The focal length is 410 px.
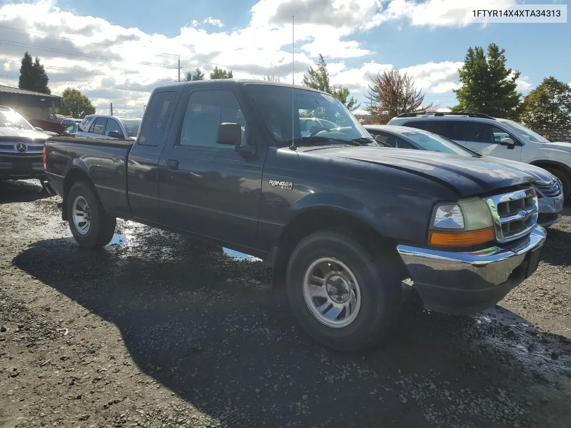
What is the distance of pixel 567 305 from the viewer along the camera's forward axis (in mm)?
3932

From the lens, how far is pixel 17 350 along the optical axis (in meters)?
2.97

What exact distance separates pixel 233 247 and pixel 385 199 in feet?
5.20

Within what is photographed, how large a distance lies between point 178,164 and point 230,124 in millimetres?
915

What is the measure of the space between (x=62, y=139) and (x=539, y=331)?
5.90 metres

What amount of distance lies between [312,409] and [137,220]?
308cm

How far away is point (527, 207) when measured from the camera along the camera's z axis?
3.05 meters

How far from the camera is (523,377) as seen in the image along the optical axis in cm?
274

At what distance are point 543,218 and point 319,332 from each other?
4401mm

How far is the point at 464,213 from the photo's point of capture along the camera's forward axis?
2.50m

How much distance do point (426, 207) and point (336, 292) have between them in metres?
0.94

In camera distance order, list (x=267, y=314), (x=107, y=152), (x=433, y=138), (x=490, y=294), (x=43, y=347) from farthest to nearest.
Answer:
(x=433, y=138)
(x=107, y=152)
(x=267, y=314)
(x=43, y=347)
(x=490, y=294)

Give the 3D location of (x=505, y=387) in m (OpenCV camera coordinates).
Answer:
(1.40, 1.10, 2.62)

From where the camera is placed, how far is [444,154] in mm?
3494

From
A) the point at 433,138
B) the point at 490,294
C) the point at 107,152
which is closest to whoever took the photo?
the point at 490,294

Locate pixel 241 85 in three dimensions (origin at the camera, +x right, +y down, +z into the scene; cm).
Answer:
(-40, -116, 371)

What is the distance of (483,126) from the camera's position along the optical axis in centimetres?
938

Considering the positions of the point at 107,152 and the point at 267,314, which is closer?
the point at 267,314

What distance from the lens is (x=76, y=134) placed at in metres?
13.8

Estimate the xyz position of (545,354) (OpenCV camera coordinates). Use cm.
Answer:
(193, 104, 305)

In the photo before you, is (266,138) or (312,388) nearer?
(312,388)

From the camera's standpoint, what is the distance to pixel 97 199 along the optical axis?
5.11 metres

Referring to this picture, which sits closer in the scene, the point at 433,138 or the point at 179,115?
the point at 179,115
